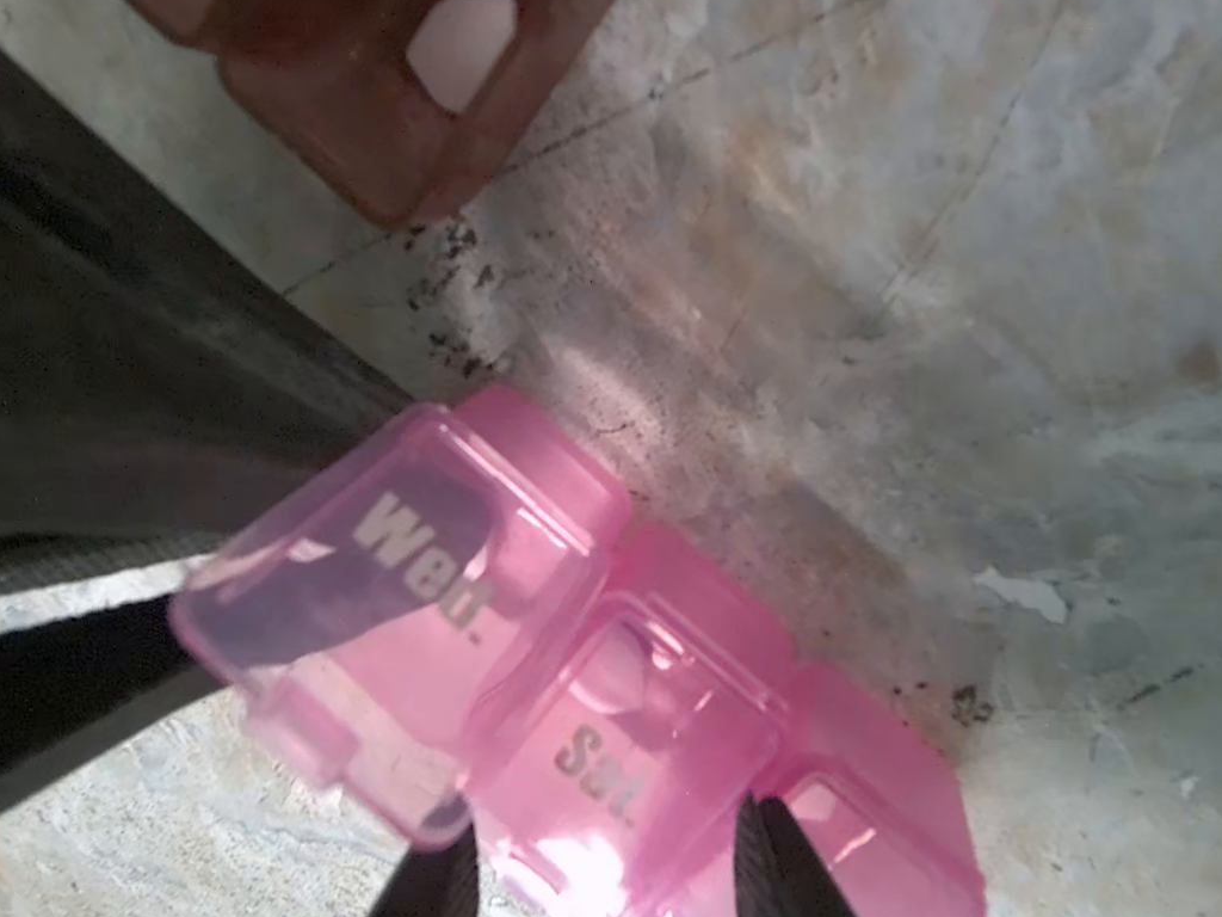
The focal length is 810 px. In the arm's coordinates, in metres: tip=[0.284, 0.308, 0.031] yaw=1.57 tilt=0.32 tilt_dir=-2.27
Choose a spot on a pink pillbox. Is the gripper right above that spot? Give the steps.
Pink pillbox: pixel (664, 671)
Where the gripper would land: (632, 697)
Offset right in the picture ≈ 0.008 m
Offset up in the picture ≈ 0.020 m
Picture right, in the arm's axes = (cos(yaw), sin(yaw)) = (cos(1.57), sin(1.57)) = (0.001, 1.000)
Picture up, in the arm's axes = (-sin(yaw), cos(yaw)) = (-1.000, 0.001)
Move = offset right × picture right + offset up × picture up = 0.008 × (0.001, 1.000) + 0.020 × (-1.000, 0.001) = (-0.020, 0.008) m
Goal = tip + move = (0.284, 0.308) + (-0.020, 0.008) = (0.264, 0.316) m
Length of the move = √((-0.020)² + 0.008²) = 0.022 m
Lined up (within 0.02 m)? 0.022 ≥ 0.02, so no
